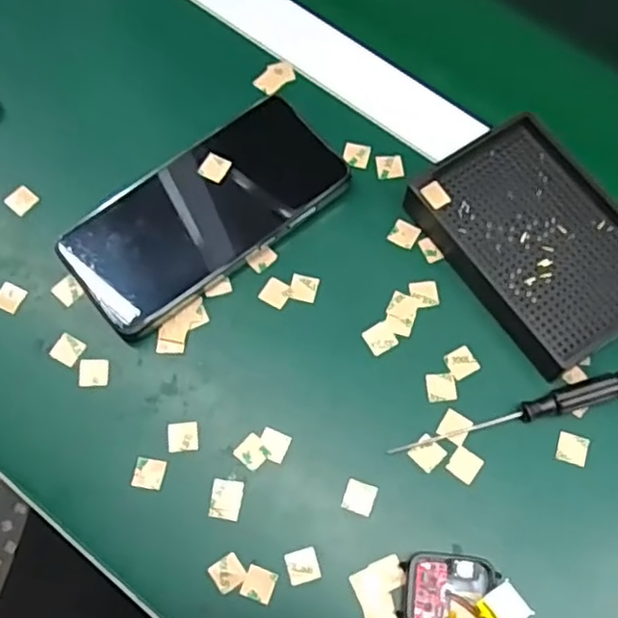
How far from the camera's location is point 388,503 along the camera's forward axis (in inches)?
13.29

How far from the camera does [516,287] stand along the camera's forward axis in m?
0.370

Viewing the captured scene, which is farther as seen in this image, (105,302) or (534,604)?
(105,302)

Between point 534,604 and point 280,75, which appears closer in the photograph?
point 534,604

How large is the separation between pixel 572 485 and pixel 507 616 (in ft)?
0.261

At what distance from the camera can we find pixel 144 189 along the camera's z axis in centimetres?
40.6

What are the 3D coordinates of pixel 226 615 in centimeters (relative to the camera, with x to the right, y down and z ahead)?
(-4.1, 15.1, 31.8)

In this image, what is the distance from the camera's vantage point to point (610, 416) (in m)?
0.352

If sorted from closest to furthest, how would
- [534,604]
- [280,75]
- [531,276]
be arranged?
[534,604] < [531,276] < [280,75]

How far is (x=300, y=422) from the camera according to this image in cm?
35.5

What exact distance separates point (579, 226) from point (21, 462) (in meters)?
0.331

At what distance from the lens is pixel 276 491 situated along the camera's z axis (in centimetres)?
34.2

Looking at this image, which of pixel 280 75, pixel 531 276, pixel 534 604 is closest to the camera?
pixel 534 604

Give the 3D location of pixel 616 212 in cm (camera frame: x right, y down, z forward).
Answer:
(17.5, -5.4, 38.3)

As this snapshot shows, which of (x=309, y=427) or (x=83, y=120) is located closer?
(x=309, y=427)

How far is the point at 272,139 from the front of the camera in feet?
1.361

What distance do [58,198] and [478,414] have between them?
0.921 ft

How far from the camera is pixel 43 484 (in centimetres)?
34.4

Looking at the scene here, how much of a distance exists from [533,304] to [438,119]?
0.650 feet

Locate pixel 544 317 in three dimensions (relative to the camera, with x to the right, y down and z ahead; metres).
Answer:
(0.128, 0.005, 0.362)

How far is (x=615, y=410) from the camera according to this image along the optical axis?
35.4cm

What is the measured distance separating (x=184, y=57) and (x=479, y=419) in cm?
33.5
